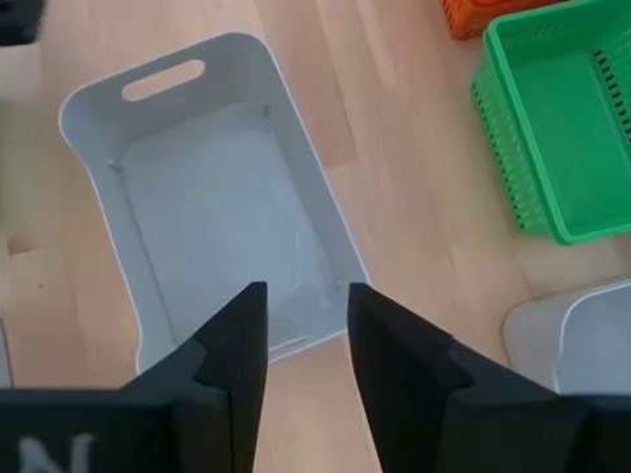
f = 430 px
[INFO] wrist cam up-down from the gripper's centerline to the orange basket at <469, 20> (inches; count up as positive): 4
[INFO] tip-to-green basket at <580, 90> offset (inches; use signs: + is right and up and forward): 9, 2, 10
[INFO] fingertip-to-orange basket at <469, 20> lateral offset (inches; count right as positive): 6
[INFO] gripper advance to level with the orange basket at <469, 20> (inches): 10
